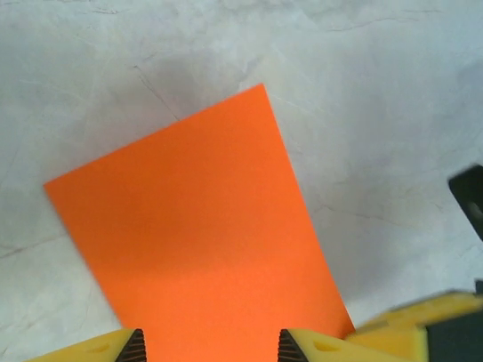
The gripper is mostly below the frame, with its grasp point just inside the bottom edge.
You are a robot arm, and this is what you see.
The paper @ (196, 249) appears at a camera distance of 15 cm.
